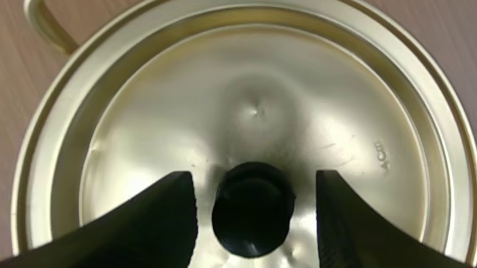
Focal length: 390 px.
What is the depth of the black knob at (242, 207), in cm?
12.7
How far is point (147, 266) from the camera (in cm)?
9.1
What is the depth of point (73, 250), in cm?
7.0
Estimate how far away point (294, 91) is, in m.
0.15
